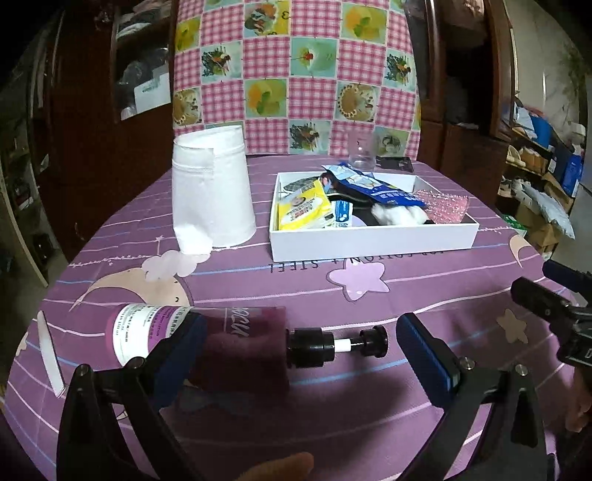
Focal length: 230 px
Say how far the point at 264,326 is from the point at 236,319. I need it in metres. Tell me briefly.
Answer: Straight-line distance, the point at 264,326 to the point at 236,319: 0.017 metres.
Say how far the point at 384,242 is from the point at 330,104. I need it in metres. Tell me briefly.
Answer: Straight-line distance, the point at 384,242 to the point at 330,104: 0.480 metres.
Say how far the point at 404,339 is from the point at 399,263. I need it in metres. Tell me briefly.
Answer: Straight-line distance, the point at 404,339 to the point at 399,263: 0.155 metres.
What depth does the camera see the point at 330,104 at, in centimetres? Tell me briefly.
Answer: The point at 330,104 is at a depth of 52.3 centimetres.
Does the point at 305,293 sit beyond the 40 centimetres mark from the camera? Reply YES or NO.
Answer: NO
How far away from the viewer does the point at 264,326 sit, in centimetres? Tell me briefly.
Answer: From where the picture was taken, the point at 264,326 is about 11.7 centimetres away.
